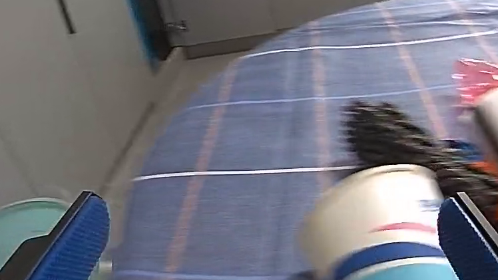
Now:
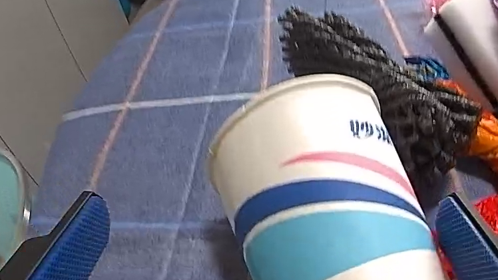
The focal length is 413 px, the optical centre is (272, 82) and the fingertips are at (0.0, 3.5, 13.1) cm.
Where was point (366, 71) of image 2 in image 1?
[417, 154]
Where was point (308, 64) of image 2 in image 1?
[367, 146]
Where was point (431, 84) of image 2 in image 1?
[468, 165]
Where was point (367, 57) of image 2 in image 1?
[417, 143]
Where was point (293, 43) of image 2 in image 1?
[356, 128]
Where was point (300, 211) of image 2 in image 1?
[379, 267]
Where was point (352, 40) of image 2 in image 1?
[403, 126]
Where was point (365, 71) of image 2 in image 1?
[416, 154]
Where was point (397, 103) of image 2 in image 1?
[445, 183]
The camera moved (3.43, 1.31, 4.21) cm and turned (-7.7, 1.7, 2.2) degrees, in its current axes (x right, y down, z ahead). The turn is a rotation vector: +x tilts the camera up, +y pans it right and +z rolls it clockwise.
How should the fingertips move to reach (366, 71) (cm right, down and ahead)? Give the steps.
In image 1: (417, 154)
Lens distortion: too large to triangulate
Depth by eye ≈ 18.4 cm
Right of the camera = (x − centre x) × depth / focal length = (366 − 272) × 18.4 / 413 = 4.2 cm
Down from the camera = (y − centre y) × depth / focal length = (71 − 82) × 18.4 / 413 = -0.5 cm
Offset = (right, down, depth) − fingertips = (4.2, -0.5, 18.4) − (0.0, 3.5, 13.1) = (4.2, -4.0, 5.3) cm
Between the fingers? no
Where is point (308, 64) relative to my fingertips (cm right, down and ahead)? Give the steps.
In image 1: (367, 146)
Lens distortion: too large to triangulate
Depth by eye ≈ 21.6 cm
Right of the camera = (x − centre x) × depth / focal length = (308 − 272) × 21.6 / 413 = 1.9 cm
Down from the camera = (y − centre y) × depth / focal length = (64 − 82) × 21.6 / 413 = -0.9 cm
Offset = (right, down, depth) − fingertips = (1.9, -0.9, 21.6) − (0.0, 3.5, 13.1) = (1.9, -4.4, 8.5) cm
Between the fingers? no
